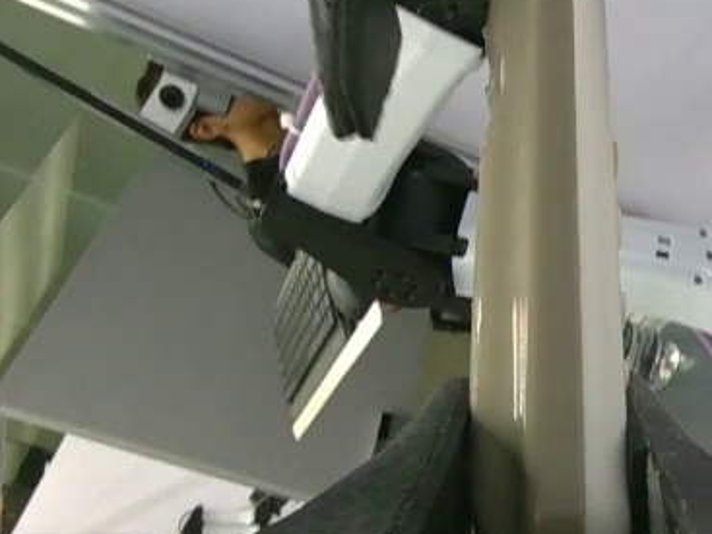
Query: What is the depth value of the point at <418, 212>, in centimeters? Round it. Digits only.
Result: 53
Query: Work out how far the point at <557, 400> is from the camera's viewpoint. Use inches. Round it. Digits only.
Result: 4
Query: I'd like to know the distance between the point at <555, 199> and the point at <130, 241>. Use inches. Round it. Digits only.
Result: 91
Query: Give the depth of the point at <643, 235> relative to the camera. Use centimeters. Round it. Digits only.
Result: 50
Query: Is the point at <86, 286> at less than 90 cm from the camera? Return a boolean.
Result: False
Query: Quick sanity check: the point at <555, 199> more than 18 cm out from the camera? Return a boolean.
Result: False
